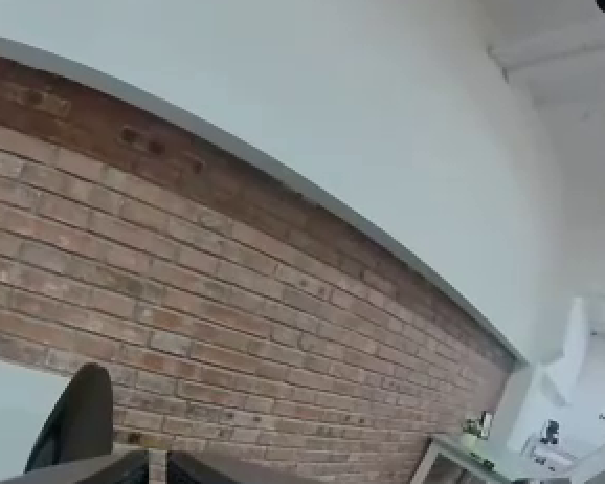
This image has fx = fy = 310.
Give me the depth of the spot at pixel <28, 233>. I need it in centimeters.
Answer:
About 50.7 centimeters.
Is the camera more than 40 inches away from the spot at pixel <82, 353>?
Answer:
No.
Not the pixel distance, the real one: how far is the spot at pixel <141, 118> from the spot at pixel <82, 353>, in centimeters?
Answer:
The distance is about 59.5 centimeters.
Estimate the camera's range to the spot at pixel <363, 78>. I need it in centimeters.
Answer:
About 98.1 centimeters from the camera.
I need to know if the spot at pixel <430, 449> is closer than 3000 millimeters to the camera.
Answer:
Yes.
